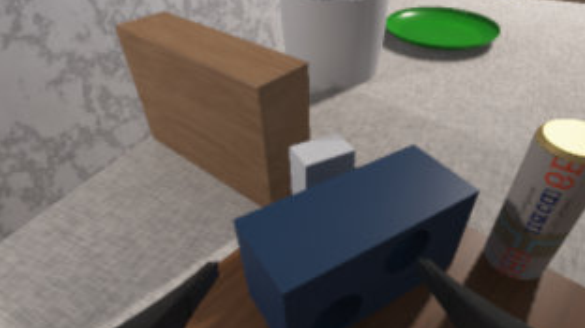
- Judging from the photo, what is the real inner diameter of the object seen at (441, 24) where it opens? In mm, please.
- 214 mm
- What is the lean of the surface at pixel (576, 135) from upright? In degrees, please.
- 90 deg
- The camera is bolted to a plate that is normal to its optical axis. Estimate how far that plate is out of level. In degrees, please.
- 52 deg
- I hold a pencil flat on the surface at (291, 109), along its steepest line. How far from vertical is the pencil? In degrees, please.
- 0 deg
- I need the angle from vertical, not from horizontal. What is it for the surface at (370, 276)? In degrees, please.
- 0 deg
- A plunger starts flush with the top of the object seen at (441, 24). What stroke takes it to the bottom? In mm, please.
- 18 mm
